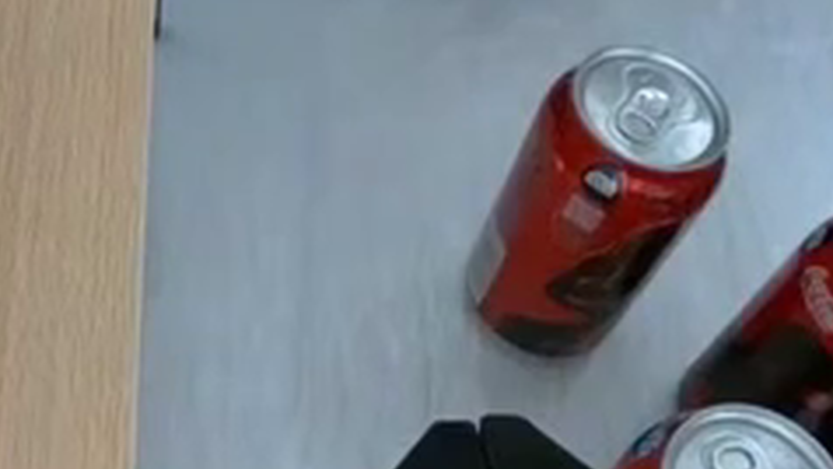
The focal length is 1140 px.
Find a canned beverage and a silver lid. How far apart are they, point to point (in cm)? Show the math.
Canned beverage: pixel (617, 169), depth ≈ 36.0 cm
Silver lid: pixel (649, 103), depth ≈ 37.2 cm
Gap across the image ≈ 2.7 cm
Depth gap = 37.2 - 36.0 = 1.2 cm
Total distance = sqrt(gap across the image^2 + depth gap^2) = sqrt(2.7^2 + 1.2^2) = 3.0 cm
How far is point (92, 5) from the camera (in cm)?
31.5
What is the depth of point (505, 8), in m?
0.562
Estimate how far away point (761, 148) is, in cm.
54.3
